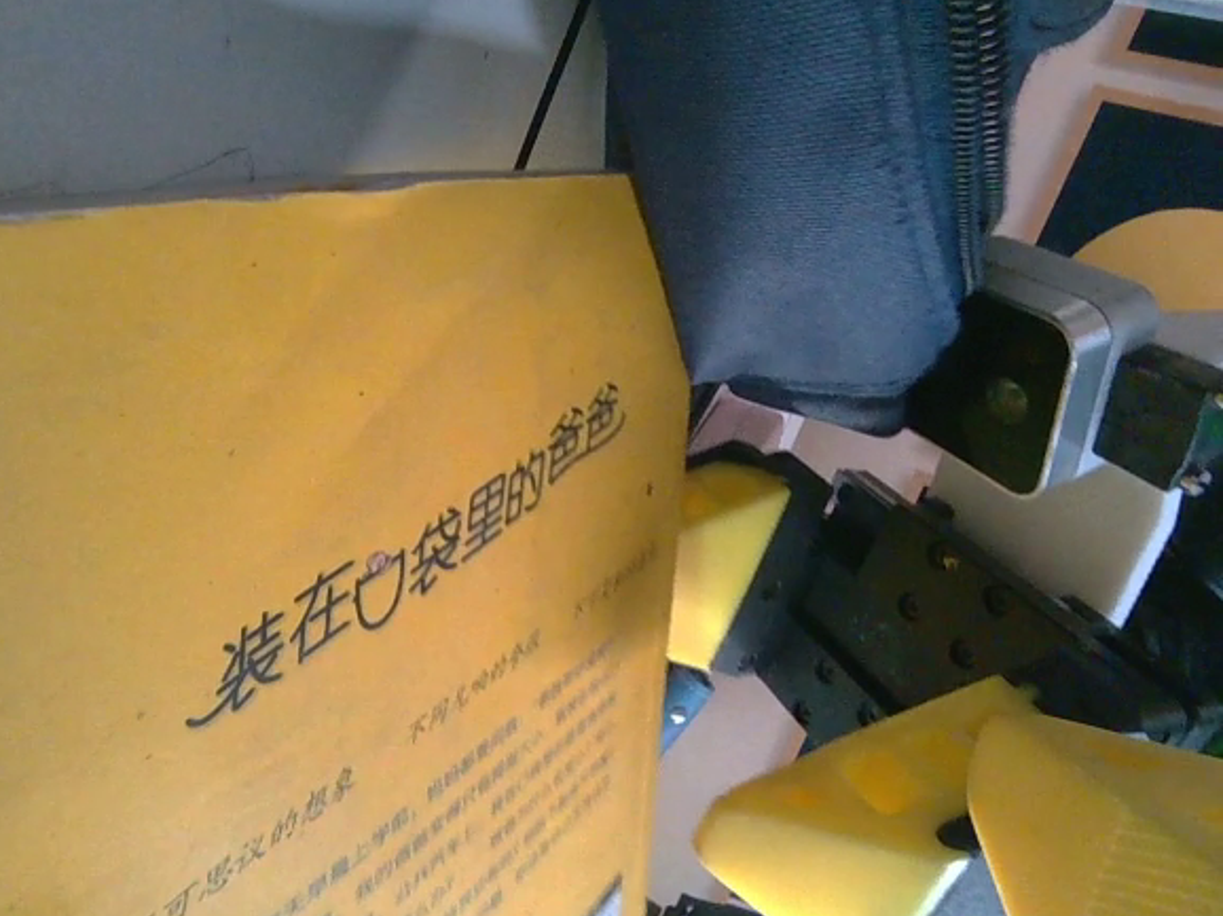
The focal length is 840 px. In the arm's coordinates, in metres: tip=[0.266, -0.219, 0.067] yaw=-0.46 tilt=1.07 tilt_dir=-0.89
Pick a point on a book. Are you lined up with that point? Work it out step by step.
Book: at (293, 572)
Spot straight below the gripper: (365, 642)
Gap right in the picture: about -0.002 m
Gap up in the picture: about 0.016 m
Picture right, in the arm's axes = (cos(yaw), sin(yaw)) = (cos(-0.46), sin(-0.46)) = (0.896, -0.444)
Picture up, in the arm's axes = (-sin(yaw), cos(yaw)) = (0.444, 0.896)
Move = gap right * picture right + gap up * picture up = -0.002 * (0.896, -0.444) + 0.016 * (0.444, 0.896) = (0.005, 0.015) m
Goal = tip + move = (0.266, -0.219) + (0.005, 0.015) = (0.271, -0.204) m
Distance to move = sqrt(0.005^2 + 0.015^2) = 0.016 m
Lined up (within 0.02 m)? 0.016 < 0.02, so yes
